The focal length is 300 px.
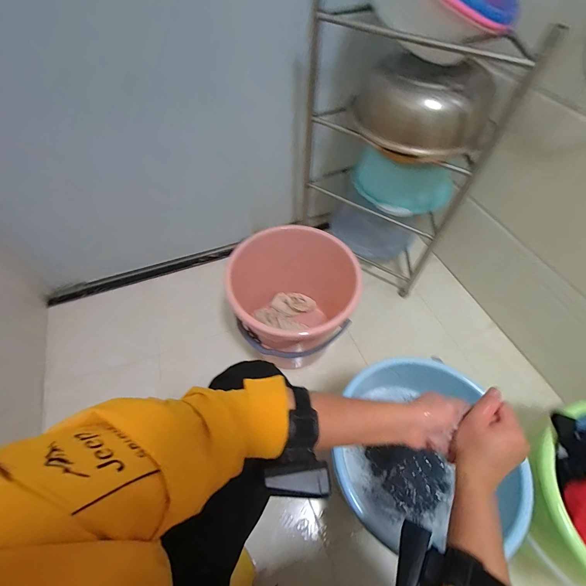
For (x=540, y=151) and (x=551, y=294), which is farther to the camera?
(x=551, y=294)

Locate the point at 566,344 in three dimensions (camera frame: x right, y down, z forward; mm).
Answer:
(750, 141, 814)

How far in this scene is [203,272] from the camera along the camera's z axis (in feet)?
3.593

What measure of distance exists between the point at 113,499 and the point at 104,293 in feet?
3.493

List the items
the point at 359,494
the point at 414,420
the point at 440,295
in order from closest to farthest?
the point at 414,420
the point at 359,494
the point at 440,295

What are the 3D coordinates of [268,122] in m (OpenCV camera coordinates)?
(-0.075, -0.533, 0.925)

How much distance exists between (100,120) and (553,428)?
37.02 inches

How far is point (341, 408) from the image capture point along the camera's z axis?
353 millimetres

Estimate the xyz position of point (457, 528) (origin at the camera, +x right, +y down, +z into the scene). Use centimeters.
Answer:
(17.5, 25.1, 31.4)

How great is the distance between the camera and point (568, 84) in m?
0.593

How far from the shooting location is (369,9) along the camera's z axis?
0.603 meters

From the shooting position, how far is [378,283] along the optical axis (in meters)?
1.085

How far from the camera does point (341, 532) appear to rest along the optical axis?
0.682 m

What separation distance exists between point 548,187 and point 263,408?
86.9cm

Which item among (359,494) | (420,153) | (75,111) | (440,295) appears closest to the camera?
(75,111)

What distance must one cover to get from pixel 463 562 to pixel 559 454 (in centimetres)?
40.2

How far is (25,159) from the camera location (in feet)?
1.227

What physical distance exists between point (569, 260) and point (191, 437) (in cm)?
97.1

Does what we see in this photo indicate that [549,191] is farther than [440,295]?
No

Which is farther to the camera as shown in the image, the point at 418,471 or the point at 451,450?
the point at 418,471

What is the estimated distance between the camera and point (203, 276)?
1042mm

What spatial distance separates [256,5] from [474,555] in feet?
3.383

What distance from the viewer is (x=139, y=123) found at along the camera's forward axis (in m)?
0.570
